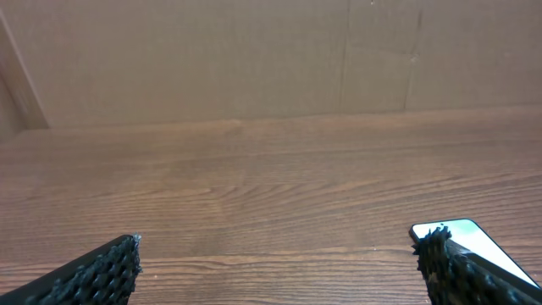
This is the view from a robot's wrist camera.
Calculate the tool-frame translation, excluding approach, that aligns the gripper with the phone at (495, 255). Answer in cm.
22.3 centimetres right, 13.8 centimetres down
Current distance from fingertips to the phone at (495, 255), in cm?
approx 29.3 centimetres
